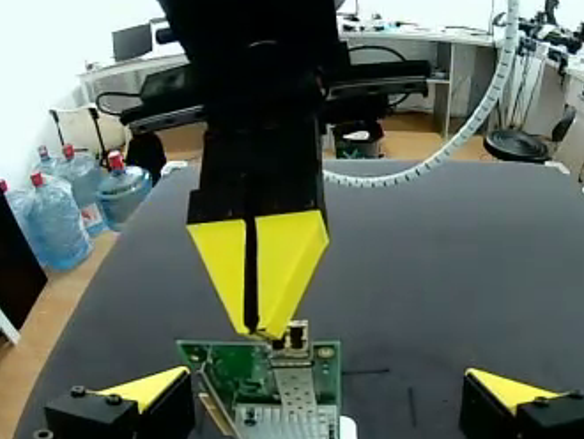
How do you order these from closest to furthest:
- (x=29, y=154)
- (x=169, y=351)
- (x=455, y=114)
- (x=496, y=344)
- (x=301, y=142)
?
(x=301, y=142), (x=496, y=344), (x=169, y=351), (x=29, y=154), (x=455, y=114)

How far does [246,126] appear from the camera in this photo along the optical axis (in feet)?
0.495

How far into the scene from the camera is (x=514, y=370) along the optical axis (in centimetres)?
25.5

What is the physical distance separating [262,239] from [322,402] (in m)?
0.091

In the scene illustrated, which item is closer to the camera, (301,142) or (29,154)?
(301,142)

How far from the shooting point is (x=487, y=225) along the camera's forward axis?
417mm

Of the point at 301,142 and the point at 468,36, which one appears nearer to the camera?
the point at 301,142

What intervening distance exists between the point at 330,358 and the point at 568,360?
267 mm

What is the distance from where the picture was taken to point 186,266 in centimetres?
40.7

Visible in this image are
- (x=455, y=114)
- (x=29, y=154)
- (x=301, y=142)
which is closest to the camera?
(x=301, y=142)

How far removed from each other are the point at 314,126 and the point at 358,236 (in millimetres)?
296

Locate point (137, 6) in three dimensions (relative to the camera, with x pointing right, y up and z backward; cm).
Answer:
(-129.3, 173.7, -249.2)

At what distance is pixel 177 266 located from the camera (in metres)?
0.408

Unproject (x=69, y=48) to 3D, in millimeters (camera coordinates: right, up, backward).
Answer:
(-1572, 1198, -2069)

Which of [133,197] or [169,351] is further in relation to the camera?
[133,197]

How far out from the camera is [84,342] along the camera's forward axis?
1.054ft

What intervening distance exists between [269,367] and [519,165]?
1.867 feet

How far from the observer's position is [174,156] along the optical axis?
2.579 metres

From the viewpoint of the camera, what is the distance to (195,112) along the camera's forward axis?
0.519 ft

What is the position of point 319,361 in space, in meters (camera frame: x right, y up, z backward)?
(0.010, -0.057, -0.140)

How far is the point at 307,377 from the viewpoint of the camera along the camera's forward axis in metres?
0.146

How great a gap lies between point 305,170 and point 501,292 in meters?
0.300

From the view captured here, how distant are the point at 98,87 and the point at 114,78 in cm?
23.4
